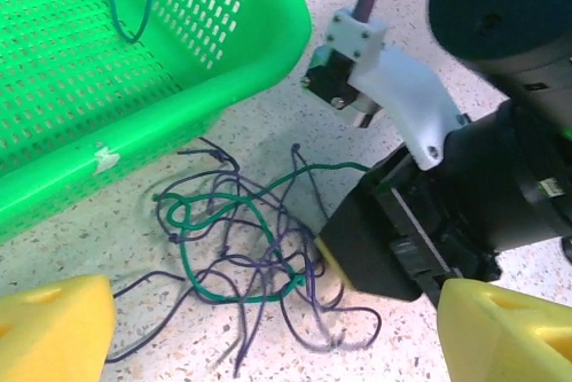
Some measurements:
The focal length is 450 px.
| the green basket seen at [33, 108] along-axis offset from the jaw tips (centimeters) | 17.6 |
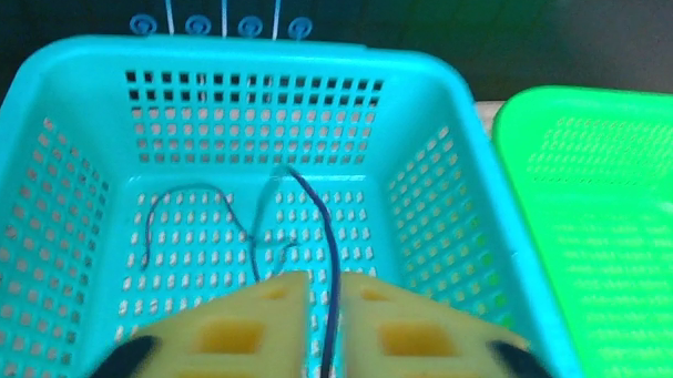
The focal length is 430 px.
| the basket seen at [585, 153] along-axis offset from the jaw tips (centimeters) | 23.4 |
